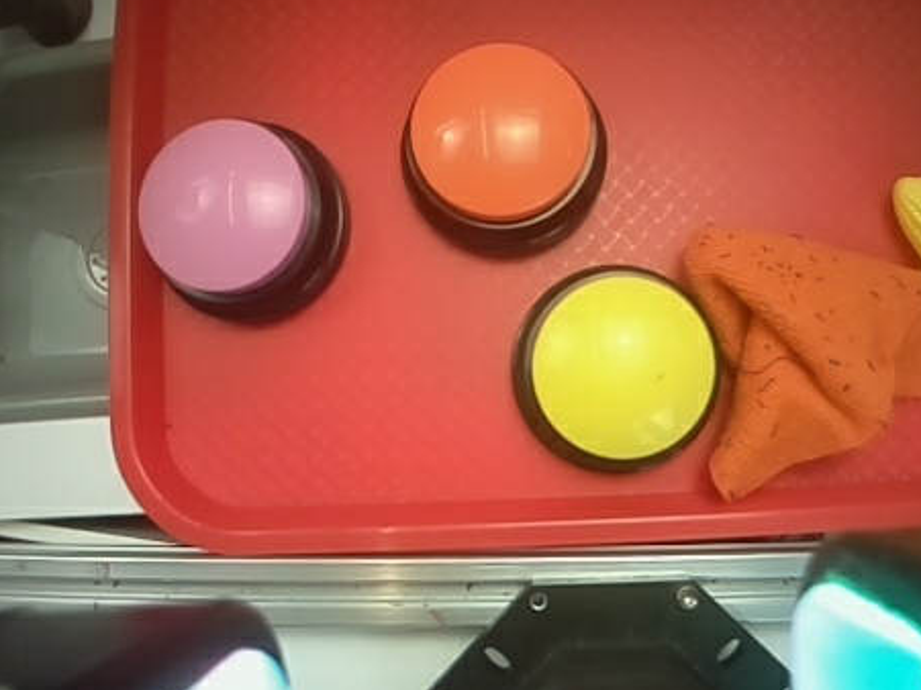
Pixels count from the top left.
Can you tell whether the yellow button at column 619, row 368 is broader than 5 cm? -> yes
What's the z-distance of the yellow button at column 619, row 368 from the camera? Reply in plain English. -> Maybe 25.9 cm.
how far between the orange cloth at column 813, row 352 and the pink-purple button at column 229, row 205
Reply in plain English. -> They're about 23.6 cm apart.
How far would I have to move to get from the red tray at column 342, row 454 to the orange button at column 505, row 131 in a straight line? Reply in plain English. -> The distance is about 15.1 cm.
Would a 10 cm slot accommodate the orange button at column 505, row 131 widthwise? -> yes
